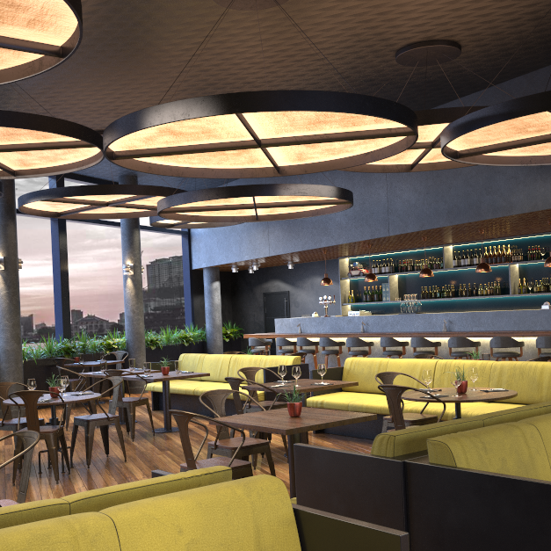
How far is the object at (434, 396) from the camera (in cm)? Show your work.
Endpoints: (419, 396), (449, 397)
Physical size ≈ 25.5 cm
Apparent size = √((449 − 419)² + (397 − 396)²) = 30 px
Focal length ≈ 780 px
Distance from the camera = focal length × physical size ÷ apparent size = 780 × 25.5 ÷ 30 = 663.0 cm
